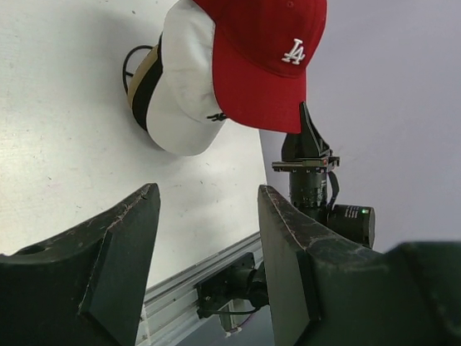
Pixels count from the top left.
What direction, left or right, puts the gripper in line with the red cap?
right
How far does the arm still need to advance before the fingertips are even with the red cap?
11.2 inches
